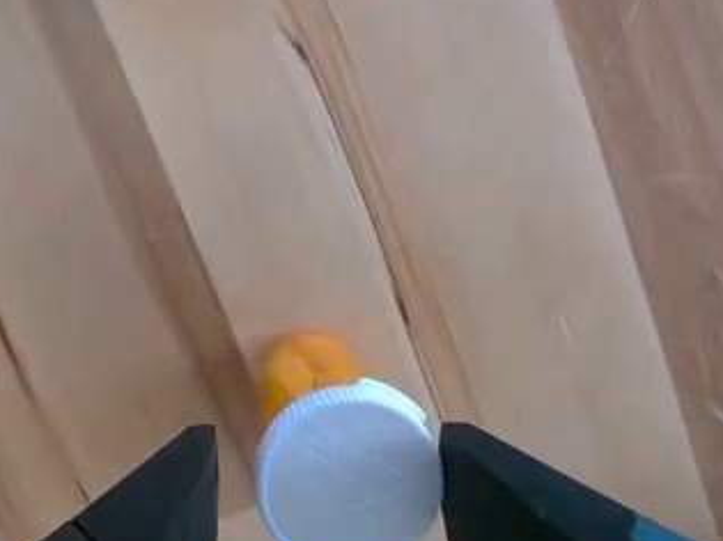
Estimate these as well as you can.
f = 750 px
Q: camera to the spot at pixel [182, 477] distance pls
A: In camera coordinates, the spot at pixel [182, 477] has a depth of 0.082 m.
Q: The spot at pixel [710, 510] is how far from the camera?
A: The picture puts the spot at pixel [710, 510] at a depth of 0.185 m.
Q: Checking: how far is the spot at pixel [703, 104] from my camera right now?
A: The picture puts the spot at pixel [703, 104] at a depth of 0.172 m.
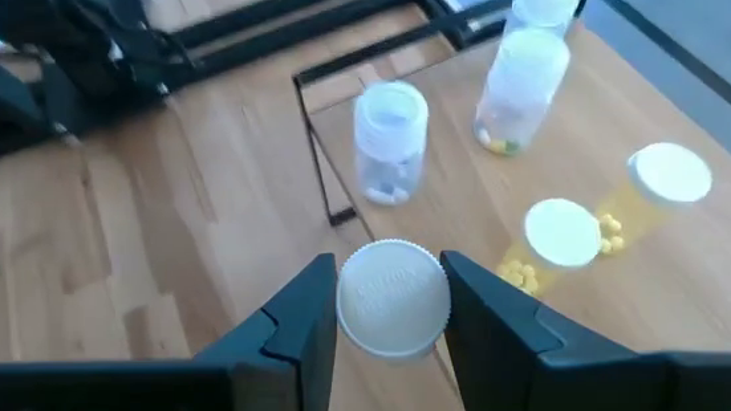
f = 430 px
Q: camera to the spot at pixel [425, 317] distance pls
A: In camera coordinates, the spot at pixel [425, 317] has a depth of 0.093 m.
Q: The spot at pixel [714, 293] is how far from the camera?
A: The picture puts the spot at pixel [714, 293] at a depth of 0.204 m.
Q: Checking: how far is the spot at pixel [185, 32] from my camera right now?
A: The picture puts the spot at pixel [185, 32] at a depth of 0.474 m.
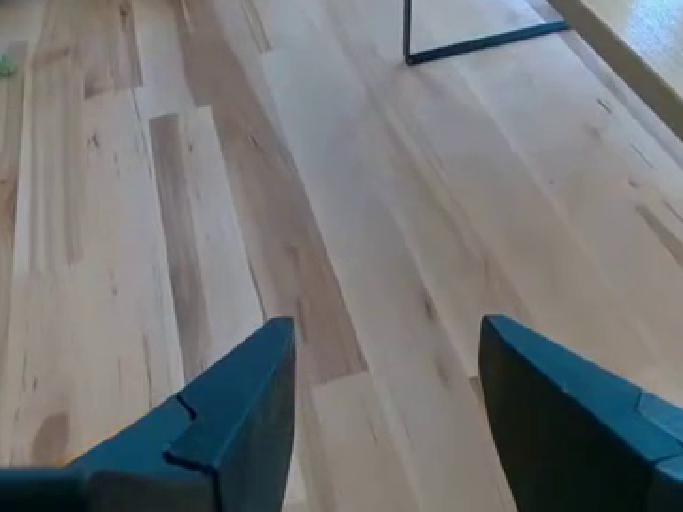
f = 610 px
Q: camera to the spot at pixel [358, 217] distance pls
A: In camera coordinates, the spot at pixel [358, 217] has a depth of 0.359 m.
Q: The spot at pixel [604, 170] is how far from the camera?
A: The picture puts the spot at pixel [604, 170] at a depth of 0.371 m.
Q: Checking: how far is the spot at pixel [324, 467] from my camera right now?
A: The picture puts the spot at pixel [324, 467] at a depth of 0.273 m.
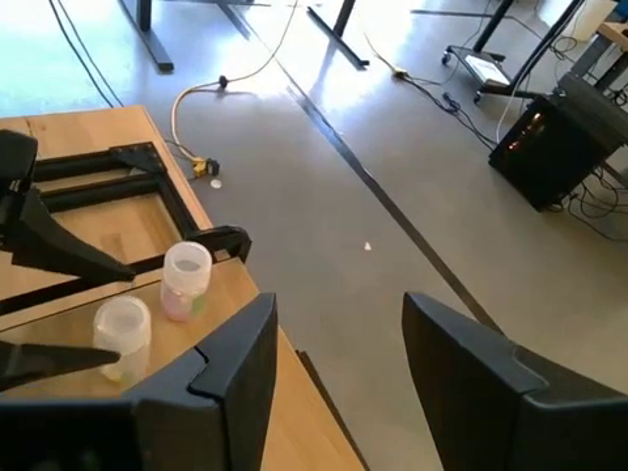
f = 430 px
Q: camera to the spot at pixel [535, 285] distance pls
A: In camera coordinates, the spot at pixel [535, 285] has a depth of 2.069 m.
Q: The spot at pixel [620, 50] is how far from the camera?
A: The picture puts the spot at pixel [620, 50] at a depth of 2.470 m.
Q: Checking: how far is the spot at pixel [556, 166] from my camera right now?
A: The picture puts the spot at pixel [556, 166] at a depth of 2.403 m.
